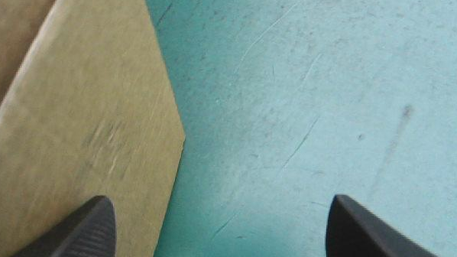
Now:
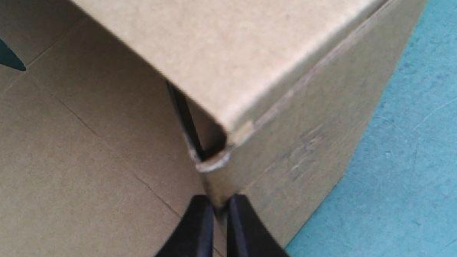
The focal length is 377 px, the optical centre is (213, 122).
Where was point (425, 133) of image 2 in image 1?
[244, 72]
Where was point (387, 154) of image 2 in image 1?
[218, 102]
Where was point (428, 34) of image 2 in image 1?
out of view
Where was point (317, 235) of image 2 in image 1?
[172, 197]
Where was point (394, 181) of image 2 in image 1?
[228, 124]
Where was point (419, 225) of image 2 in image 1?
[257, 156]
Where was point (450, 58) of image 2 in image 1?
out of view
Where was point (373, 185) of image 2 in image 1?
[211, 134]
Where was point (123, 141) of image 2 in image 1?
out of view
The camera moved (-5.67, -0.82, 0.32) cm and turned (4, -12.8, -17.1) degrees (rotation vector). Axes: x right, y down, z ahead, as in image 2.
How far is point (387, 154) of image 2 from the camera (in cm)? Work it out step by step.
Same point in image 1: (218, 102)
Lens distortion: small
Corrected for the turn = (218, 102) rotated by (-4, 12.8, 17.1) degrees = (305, 143)
Shift in x = 305 - 387 = -82 px
Pixels from centre = 305 - 213 = 92 px
Depth = (focal length * move right - pixels from centre * move ahead) / shift = (377 * (-5.67) - 92 * 0.32) / (-82) = (-2137.59 - 29.44) / (-82) = -2167.03 / (-82) = 26.4 cm
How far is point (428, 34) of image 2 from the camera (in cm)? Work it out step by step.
Same point in image 1: out of view, so can't triangulate
Estimated depth ≈ 29.7 cm
